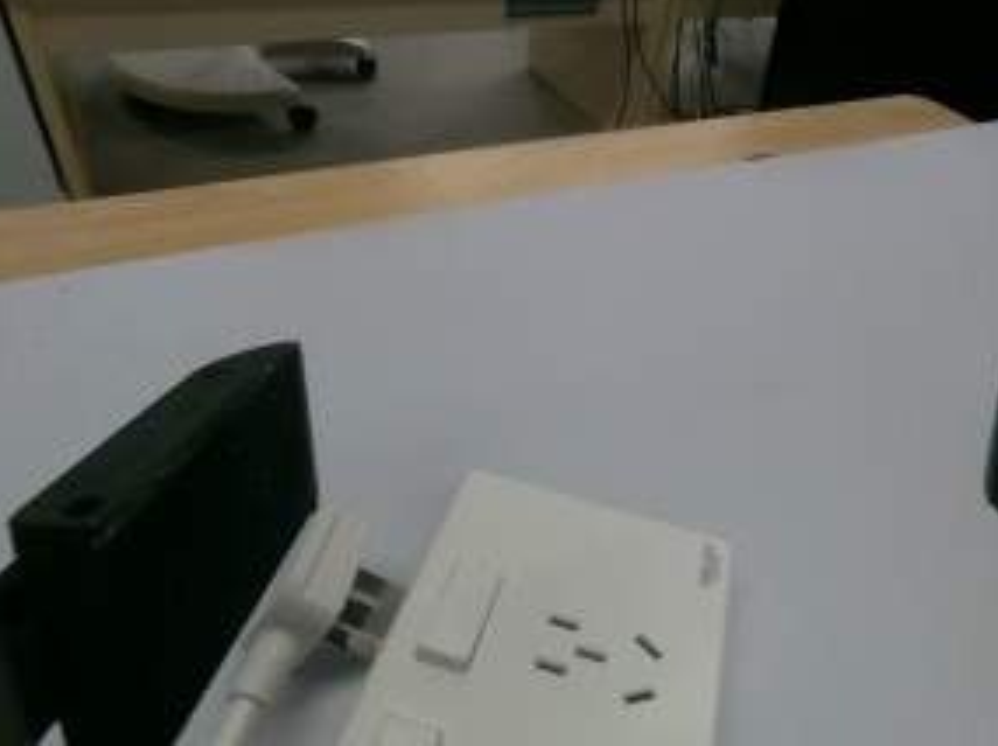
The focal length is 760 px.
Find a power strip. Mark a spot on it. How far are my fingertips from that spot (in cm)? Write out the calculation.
Where the fingertips would meet: at (640, 369), depth ~ 11.2 cm
Power strip: at (558, 635), depth ~ 19.9 cm
Forward = object depth - fingertip depth = 19.9 - 11.2 = 8.7 cm
Right of the fingertips ~ -1.3 cm
Down from the fingertips ~ 7.5 cm
Distance = sqrt(forward**2 + right**2 + down**2) = sqrt(8.7**2 + (-1.3)**2 + 7.5**2) = 11.6 cm
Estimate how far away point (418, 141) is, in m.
1.78
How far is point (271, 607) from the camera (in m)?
0.19
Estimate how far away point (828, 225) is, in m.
0.44
